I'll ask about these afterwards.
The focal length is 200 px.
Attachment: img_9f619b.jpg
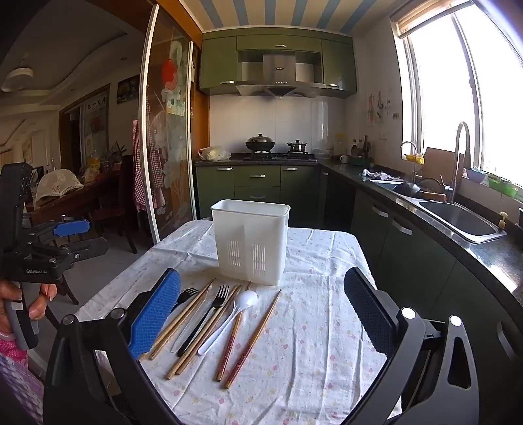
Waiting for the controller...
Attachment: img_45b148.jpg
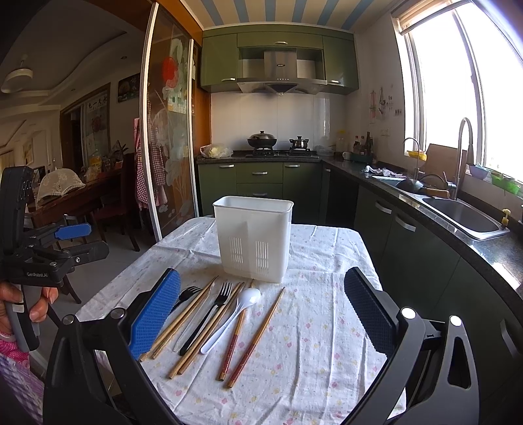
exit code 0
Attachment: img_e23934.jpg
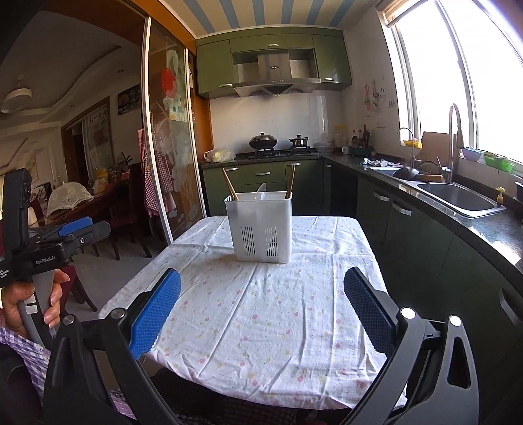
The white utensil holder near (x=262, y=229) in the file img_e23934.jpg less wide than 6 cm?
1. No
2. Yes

1

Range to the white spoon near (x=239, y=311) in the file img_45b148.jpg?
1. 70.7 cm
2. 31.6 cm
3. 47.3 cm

2

